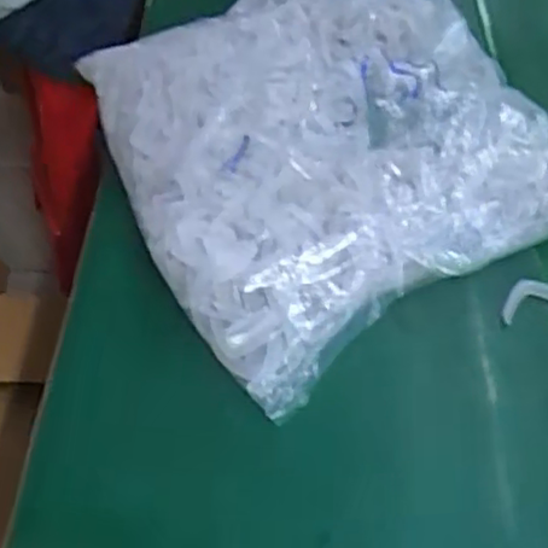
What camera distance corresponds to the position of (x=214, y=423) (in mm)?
429

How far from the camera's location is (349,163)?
1.696 feet

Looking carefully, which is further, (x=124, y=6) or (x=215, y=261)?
(x=124, y=6)

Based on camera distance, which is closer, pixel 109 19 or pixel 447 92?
pixel 447 92

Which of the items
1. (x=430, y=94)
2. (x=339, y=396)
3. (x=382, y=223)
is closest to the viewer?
(x=339, y=396)

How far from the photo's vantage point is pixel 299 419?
16.81 inches

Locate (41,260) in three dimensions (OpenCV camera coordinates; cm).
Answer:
(-43.9, -2.6, 150.9)

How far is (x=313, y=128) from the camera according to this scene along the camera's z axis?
0.563 meters

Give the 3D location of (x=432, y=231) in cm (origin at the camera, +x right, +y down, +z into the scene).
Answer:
(9.8, -2.6, 47.7)

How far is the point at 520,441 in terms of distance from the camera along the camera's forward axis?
422 millimetres

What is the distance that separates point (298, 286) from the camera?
452 mm

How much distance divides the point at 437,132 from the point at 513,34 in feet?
1.377

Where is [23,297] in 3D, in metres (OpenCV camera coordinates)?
(-0.366, 0.034, 1.169)

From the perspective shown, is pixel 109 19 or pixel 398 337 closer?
pixel 398 337

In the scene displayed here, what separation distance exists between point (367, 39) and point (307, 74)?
6.6 cm

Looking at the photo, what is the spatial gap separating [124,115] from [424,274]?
0.255 meters

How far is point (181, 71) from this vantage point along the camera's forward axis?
602 millimetres

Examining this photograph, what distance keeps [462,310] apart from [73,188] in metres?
1.019

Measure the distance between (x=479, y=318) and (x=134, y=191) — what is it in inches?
9.56

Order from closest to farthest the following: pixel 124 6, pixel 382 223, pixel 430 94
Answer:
1. pixel 382 223
2. pixel 430 94
3. pixel 124 6

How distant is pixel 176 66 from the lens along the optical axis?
0.605 m

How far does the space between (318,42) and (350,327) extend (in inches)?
11.19

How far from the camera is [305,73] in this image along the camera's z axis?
0.606 m
